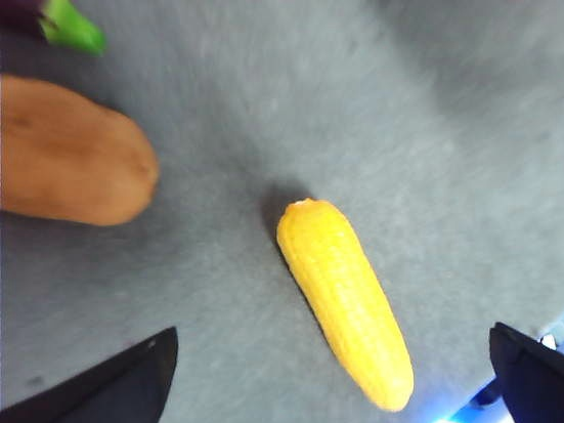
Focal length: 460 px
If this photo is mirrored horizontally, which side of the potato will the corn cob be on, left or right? left
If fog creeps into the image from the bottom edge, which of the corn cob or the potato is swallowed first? the corn cob
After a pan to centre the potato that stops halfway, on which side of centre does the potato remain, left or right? left
